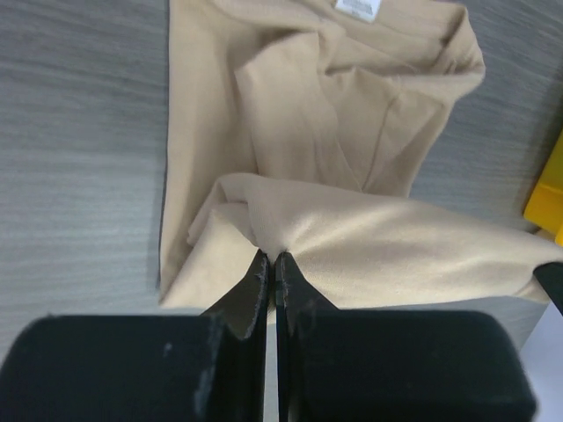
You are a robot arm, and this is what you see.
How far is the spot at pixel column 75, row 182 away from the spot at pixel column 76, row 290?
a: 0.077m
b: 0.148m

a

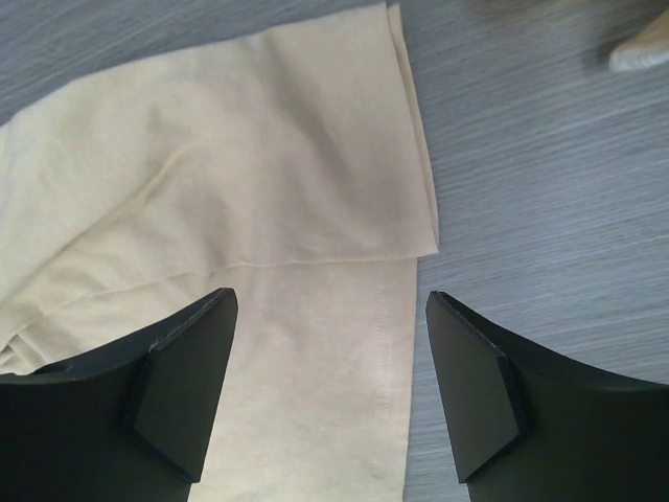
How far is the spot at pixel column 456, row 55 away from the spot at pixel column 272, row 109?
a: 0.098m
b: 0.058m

a

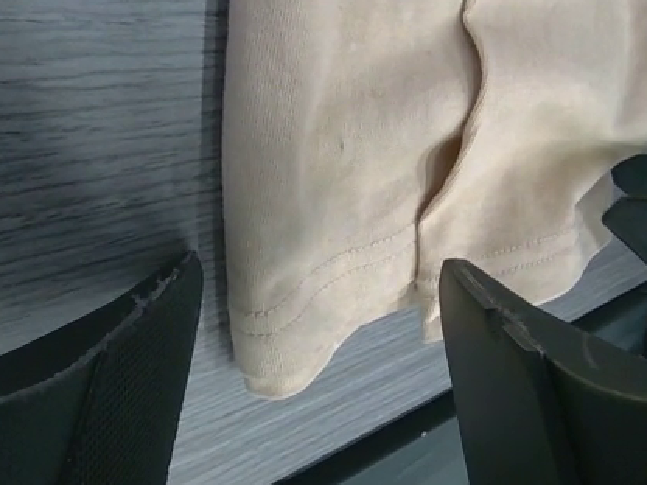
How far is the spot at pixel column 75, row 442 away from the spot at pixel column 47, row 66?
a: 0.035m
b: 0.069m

b

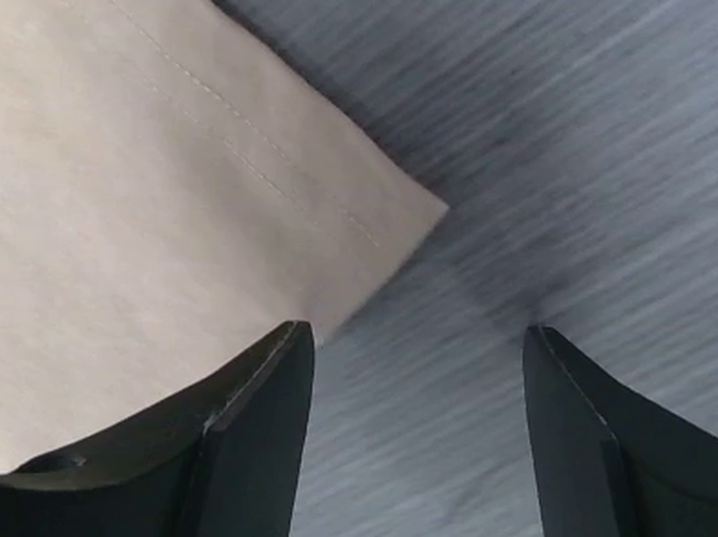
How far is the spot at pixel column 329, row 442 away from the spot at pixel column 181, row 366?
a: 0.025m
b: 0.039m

b

